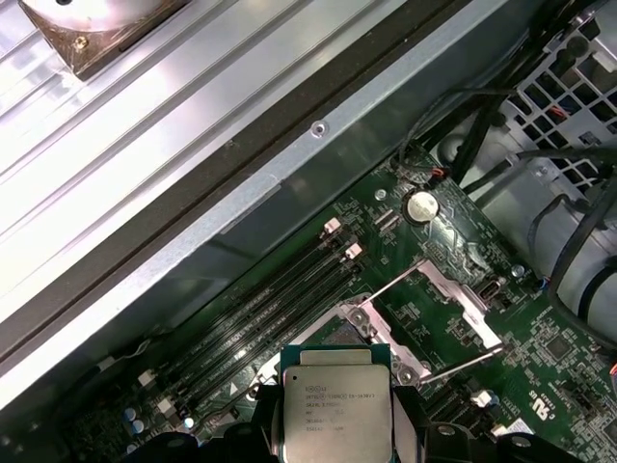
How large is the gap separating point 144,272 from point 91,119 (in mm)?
236

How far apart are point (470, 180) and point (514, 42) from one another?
9.2 cm

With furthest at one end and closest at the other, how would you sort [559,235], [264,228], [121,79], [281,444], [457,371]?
[121,79] → [559,235] → [457,371] → [264,228] → [281,444]

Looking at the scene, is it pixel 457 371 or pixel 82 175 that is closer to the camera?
pixel 457 371

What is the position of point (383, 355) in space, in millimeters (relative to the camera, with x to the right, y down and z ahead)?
(32, 50, 160)

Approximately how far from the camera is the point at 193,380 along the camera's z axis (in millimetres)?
244

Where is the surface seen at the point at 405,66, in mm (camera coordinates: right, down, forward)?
(28, -49, 108)

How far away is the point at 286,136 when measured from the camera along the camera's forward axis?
0.351 feet

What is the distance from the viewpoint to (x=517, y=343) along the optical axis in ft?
0.788

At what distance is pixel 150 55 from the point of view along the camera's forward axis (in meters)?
0.291

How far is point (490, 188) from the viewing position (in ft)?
0.876

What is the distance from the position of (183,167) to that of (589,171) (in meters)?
0.269

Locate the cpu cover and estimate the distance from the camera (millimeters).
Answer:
(452, 287), 198 millimeters

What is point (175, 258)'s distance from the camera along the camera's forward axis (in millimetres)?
104

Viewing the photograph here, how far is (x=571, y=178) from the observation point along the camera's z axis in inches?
10.01

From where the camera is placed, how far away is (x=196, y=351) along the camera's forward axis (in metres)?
0.247

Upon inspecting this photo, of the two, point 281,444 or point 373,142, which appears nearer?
point 281,444

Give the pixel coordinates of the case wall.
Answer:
[290,193]

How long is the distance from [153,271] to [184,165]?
189 millimetres
